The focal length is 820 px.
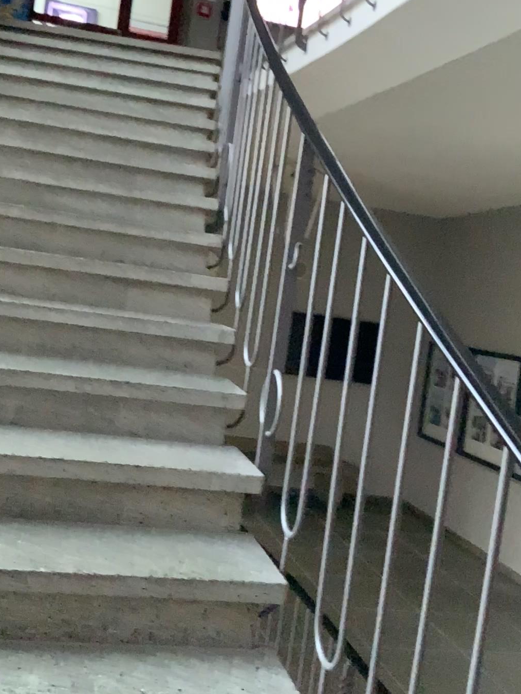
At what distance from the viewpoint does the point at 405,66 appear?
4.08m

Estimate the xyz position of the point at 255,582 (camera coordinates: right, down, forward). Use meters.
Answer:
(-0.01, 0.51, 1.83)

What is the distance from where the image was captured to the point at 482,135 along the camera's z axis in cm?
492

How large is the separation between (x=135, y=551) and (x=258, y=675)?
1.28 feet

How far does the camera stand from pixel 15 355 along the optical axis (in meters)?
2.45

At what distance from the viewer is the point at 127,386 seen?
94.9 inches

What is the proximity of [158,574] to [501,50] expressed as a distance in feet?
9.41

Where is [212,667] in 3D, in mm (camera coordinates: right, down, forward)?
(-99, 652, 1713)

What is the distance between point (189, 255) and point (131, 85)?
1.96 metres

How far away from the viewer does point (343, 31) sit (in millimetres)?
4170

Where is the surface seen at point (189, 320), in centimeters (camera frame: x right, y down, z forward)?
(-24, -9, 280)

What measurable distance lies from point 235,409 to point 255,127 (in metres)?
1.28

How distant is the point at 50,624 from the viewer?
1.73m

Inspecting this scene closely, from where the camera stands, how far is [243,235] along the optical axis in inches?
114

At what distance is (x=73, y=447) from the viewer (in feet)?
6.82

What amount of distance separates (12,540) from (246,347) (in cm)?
102

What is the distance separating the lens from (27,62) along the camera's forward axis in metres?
4.63

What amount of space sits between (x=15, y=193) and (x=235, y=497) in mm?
1816
